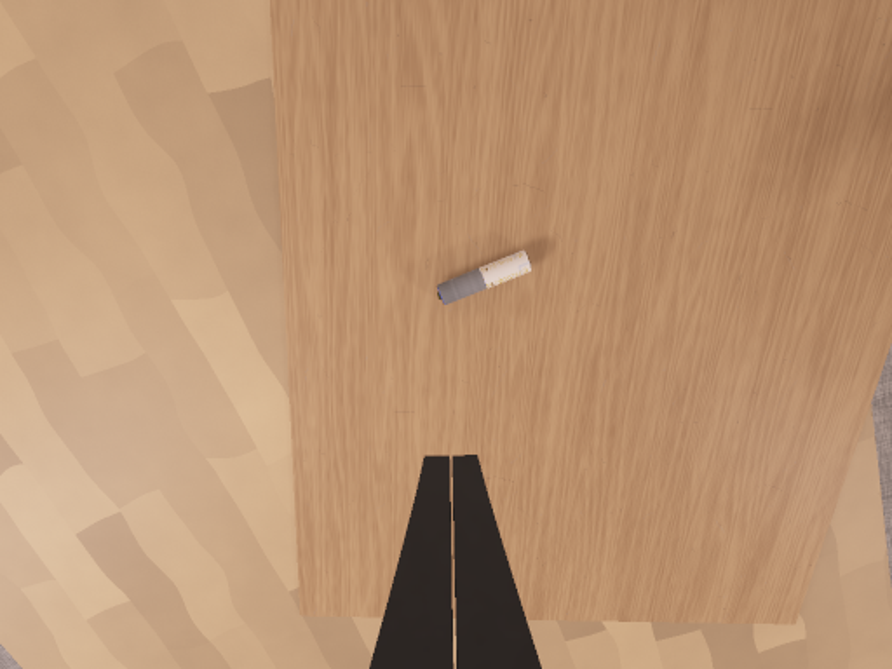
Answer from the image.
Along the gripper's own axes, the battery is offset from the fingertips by 17 mm to the right, 38 mm up and 99 mm forward.
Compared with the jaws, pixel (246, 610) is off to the left.
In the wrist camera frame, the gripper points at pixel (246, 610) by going down.
